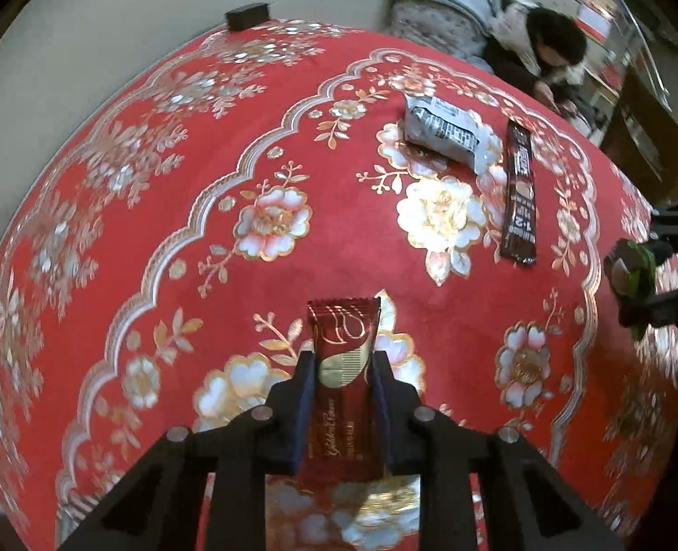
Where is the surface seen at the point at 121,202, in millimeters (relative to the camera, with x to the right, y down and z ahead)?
(-166, -58, 163)

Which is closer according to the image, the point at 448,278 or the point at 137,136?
the point at 448,278

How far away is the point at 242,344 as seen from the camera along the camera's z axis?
0.423 ft

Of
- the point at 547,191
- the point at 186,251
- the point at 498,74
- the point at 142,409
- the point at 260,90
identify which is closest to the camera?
the point at 142,409

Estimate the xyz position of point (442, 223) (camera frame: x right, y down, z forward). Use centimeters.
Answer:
(6.2, -3.2, 15.8)

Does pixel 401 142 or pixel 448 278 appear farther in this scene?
pixel 401 142

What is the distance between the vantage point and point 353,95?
0.676 ft

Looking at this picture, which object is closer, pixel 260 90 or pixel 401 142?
pixel 401 142

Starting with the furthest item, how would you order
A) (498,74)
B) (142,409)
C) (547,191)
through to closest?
1. (498,74)
2. (547,191)
3. (142,409)

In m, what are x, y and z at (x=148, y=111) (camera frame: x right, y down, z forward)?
(-0.202, -0.176, 0.210)

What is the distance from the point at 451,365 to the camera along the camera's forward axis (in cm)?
12.7

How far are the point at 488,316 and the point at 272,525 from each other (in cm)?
15.8

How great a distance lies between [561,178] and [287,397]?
273mm

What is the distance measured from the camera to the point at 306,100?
202mm

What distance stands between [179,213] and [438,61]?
0.32 m

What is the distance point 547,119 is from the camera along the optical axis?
0.22 meters

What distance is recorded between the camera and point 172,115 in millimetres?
203

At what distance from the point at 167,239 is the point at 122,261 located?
3.8 centimetres

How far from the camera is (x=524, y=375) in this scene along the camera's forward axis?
0.409 ft

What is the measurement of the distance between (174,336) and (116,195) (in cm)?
13.8

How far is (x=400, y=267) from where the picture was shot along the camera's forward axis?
147 millimetres

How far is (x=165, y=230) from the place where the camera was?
6.02 inches

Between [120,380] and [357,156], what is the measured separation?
0.20 m
